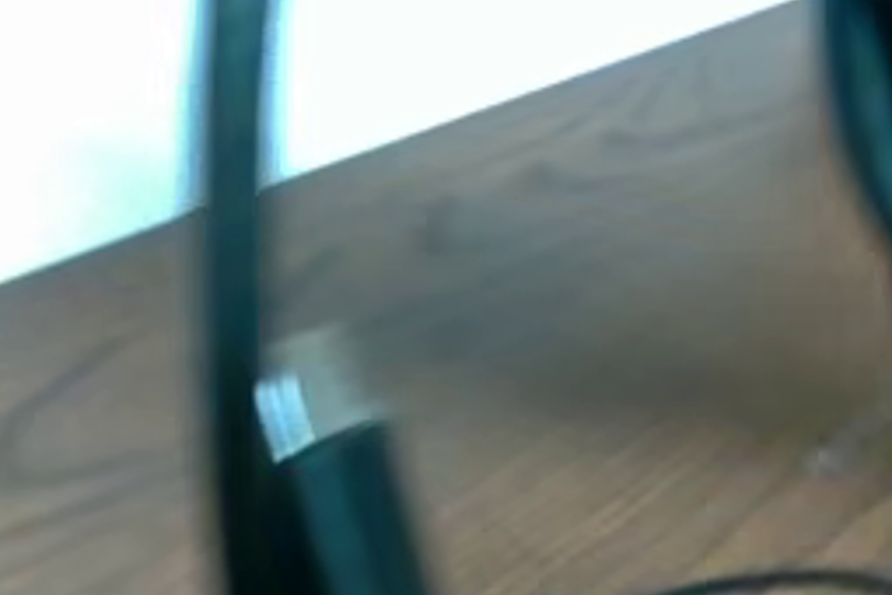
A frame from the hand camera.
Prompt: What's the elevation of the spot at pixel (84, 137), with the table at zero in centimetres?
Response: 5.7cm

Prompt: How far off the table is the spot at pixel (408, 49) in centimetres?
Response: 5.4cm

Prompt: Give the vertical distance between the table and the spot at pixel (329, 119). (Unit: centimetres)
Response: 2.7cm

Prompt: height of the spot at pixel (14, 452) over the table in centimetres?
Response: 0.0cm

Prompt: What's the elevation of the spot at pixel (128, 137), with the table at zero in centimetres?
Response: 5.1cm

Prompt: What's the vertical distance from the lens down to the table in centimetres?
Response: 31.3cm

